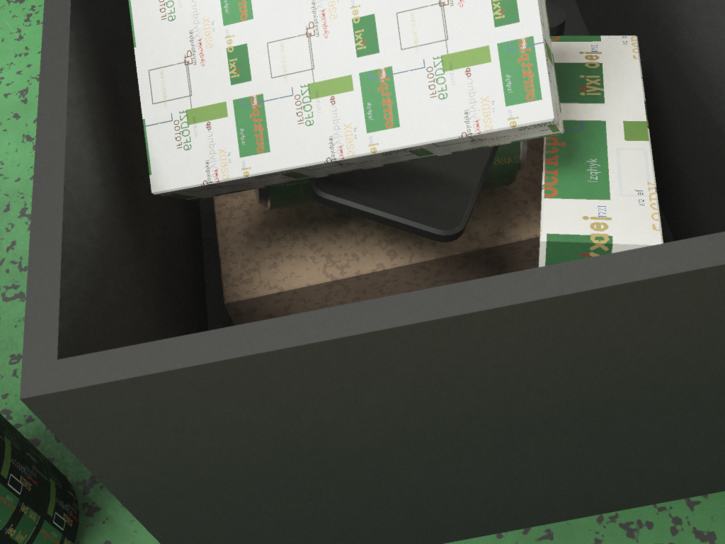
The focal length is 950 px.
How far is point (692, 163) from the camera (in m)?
0.497
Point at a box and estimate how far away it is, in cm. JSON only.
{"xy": [598, 154], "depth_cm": 41.3}
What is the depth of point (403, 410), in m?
0.341
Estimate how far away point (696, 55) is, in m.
0.462
